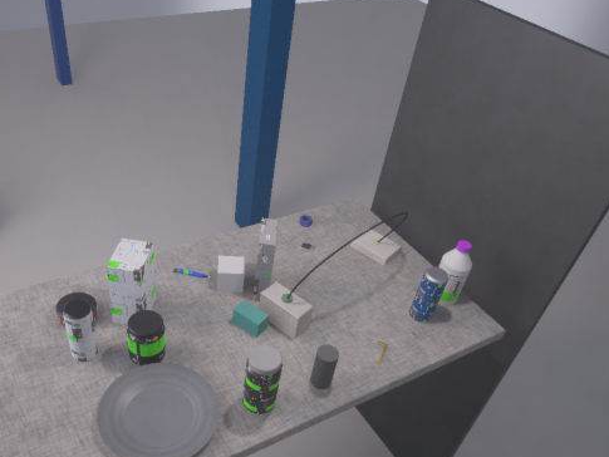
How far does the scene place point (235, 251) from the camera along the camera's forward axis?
143.0 cm

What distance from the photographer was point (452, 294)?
135.6 cm

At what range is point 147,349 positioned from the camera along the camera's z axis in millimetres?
1065

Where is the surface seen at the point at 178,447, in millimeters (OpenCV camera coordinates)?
(-224, 394, 960)

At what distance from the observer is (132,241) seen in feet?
3.786

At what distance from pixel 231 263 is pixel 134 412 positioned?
422mm

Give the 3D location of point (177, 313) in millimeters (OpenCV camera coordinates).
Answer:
(-286, 192, 1231)

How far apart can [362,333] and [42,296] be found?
0.729m

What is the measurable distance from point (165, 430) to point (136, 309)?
0.904ft

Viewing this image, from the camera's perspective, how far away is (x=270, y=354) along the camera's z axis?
3.290ft

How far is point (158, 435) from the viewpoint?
979mm

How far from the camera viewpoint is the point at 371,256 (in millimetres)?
1482

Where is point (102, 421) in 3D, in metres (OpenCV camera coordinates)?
(-0.369, 0.353, 0.970)

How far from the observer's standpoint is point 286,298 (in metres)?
1.214

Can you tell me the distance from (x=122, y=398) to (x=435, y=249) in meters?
0.959

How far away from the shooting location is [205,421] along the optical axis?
3.312 ft

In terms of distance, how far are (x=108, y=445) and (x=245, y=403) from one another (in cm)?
26.3
